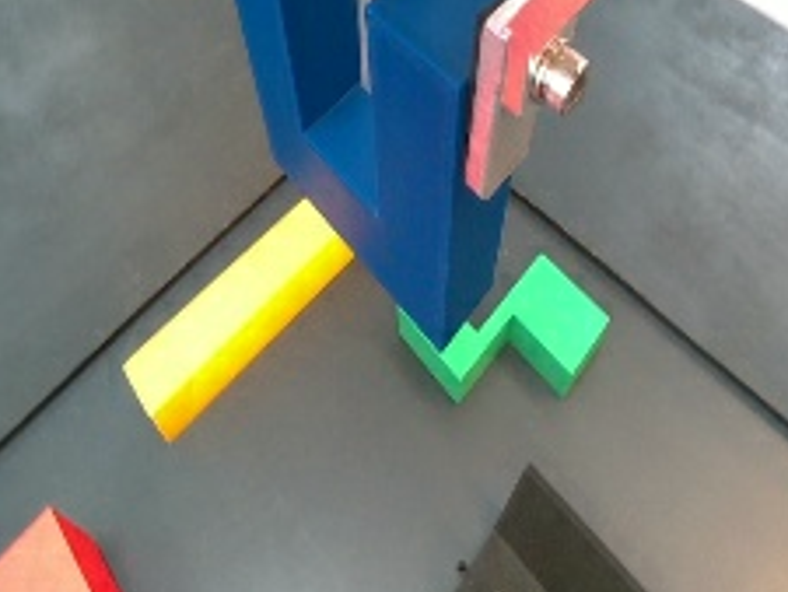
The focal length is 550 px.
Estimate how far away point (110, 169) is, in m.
0.40
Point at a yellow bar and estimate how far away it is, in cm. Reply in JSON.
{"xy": [232, 320], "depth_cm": 37.6}
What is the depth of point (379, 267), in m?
0.21
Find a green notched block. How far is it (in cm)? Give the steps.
Position in the image: (544, 317)
Opposite edges: (433, 370), (597, 309)
Size in the image = sqrt((597 - 433)^2 + (370 - 309)^2) = 175 px
Real size ≈ 11.8 cm
Distance = focal length * real size / size in the image = 550 * 11.8 / 175 = 37.1 cm
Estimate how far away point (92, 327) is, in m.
0.40
